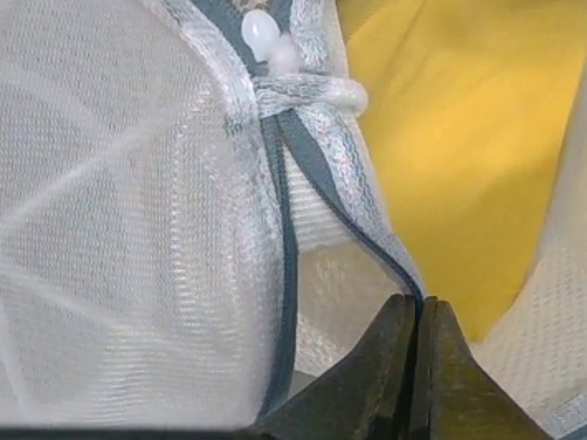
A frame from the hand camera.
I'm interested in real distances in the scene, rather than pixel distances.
[INFO] Euclidean point column 205, row 344–point column 63, row 5: 7.9 centimetres
[INFO] point column 63, row 5/point column 500, row 182 farther from lens: point column 500, row 182
[INFO] sensor-to-point column 205, row 344 distance: 16.6 centimetres
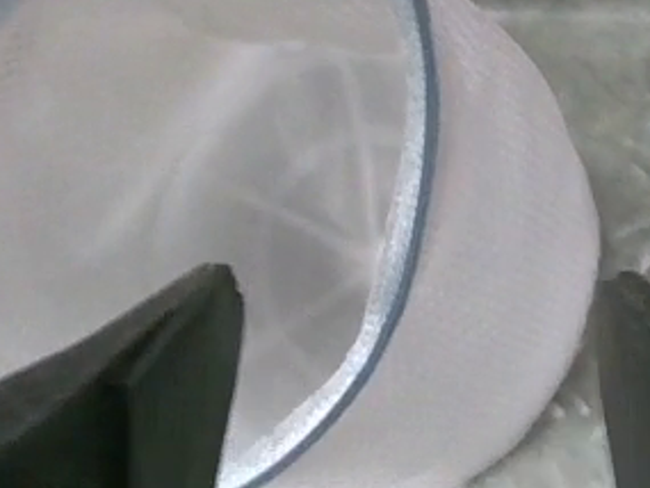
[INFO] Euclidean point column 616, row 213–point column 122, row 379: 23.3 centimetres
[INFO] point column 122, row 379/point column 55, row 188 farther from lens: point column 55, row 188
[INFO] sensor-to-point column 144, row 402 distance: 10.9 centimetres
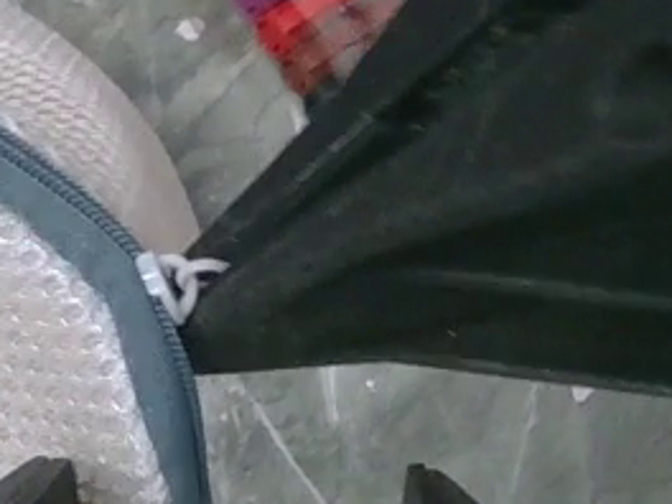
[INFO] Euclidean point column 240, row 118–point column 670, row 500: 18.1 centimetres
[INFO] point column 459, row 52/point column 533, row 444 farther from lens: point column 533, row 444
[INFO] sensor-to-point column 329, row 296 distance: 13.4 centimetres
